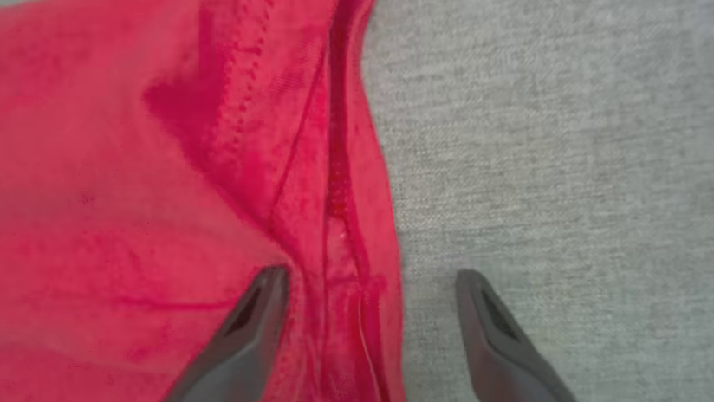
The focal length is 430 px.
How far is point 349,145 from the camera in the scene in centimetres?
10.4

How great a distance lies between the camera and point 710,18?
0.09m

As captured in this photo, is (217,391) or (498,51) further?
(498,51)

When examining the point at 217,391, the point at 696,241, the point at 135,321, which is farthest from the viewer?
the point at 135,321

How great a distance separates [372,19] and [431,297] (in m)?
0.07

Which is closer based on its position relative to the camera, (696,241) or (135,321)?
(696,241)

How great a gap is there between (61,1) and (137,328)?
0.09m

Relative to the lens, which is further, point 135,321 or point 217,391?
point 135,321

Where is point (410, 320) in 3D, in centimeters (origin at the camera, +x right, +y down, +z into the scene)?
(1.4, 3.1, 10.7)

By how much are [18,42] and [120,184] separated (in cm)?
5.3

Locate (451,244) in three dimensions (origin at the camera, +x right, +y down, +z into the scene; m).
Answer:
(0.023, 0.011, 0.104)

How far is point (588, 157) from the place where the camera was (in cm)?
9.8

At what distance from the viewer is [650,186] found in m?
0.10

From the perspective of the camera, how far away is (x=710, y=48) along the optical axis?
9.3 centimetres

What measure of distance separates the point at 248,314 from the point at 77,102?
0.07 m

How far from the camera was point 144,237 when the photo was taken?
11.4 centimetres

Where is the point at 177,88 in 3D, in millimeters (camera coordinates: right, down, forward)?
(-43, -26, 103)

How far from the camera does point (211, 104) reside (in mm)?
105

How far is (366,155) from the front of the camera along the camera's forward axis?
0.343 feet

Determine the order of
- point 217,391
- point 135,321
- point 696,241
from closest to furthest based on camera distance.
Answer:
point 217,391 < point 696,241 < point 135,321

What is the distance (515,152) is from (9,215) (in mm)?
141

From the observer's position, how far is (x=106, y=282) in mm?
117

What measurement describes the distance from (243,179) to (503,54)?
0.224 ft
